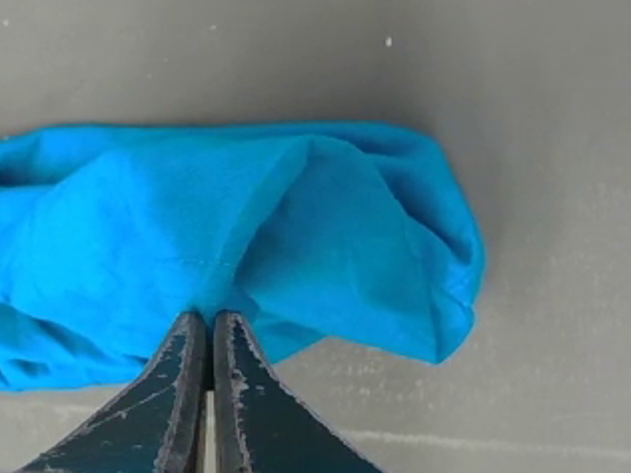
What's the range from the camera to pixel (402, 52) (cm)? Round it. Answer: Around 27 cm.
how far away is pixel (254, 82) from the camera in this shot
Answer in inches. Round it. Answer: Around 11 in.
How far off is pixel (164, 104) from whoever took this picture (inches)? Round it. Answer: Around 12 in.
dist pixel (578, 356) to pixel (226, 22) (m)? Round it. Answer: Around 0.17 m.
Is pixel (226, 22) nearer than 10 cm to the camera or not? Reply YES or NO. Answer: NO.
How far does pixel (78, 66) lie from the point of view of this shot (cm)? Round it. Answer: Around 31 cm.
